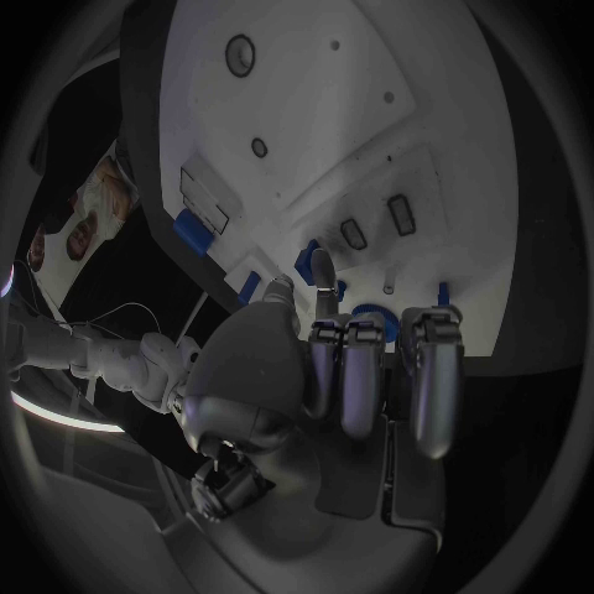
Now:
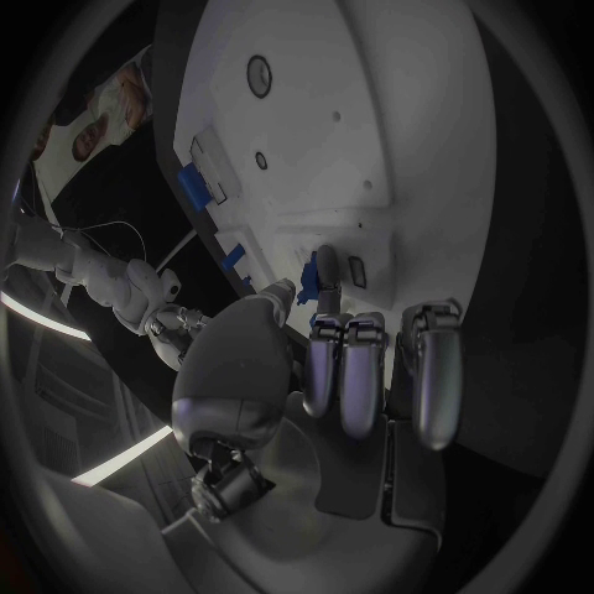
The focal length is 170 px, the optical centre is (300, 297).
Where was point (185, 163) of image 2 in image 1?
[177, 215]
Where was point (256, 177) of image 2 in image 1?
[257, 173]
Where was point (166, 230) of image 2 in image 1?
[177, 304]
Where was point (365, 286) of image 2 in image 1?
[414, 228]
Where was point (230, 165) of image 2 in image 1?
[224, 183]
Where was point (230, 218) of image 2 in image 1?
[237, 251]
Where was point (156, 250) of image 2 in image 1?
[170, 330]
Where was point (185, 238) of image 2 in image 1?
[196, 305]
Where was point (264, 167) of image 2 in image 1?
[263, 154]
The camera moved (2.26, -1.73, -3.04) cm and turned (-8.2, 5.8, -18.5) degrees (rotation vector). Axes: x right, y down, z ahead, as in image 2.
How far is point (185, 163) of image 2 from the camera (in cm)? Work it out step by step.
In image 1: (177, 215)
Lens distortion: too large to triangulate
Depth ~ 23.2 cm
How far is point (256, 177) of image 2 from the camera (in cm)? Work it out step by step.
In image 1: (257, 173)
Lens distortion: too large to triangulate
Depth ~ 13.0 cm
